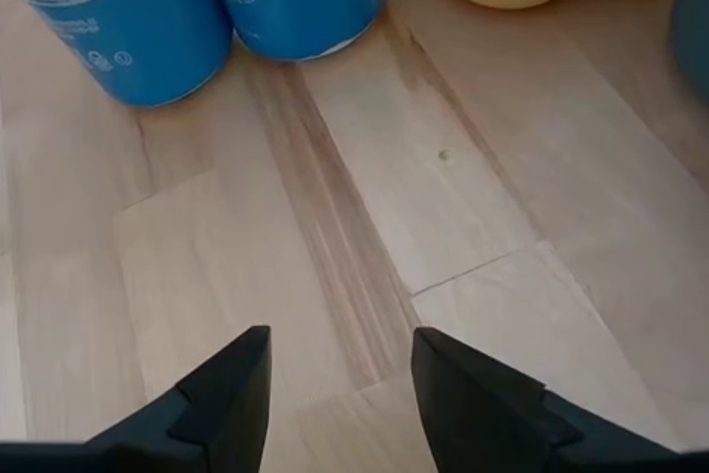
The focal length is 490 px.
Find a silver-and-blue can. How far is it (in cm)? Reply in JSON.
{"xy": [298, 20], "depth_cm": 17.7}
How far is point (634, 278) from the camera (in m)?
0.140
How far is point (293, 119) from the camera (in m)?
0.191
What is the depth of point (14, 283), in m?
0.195
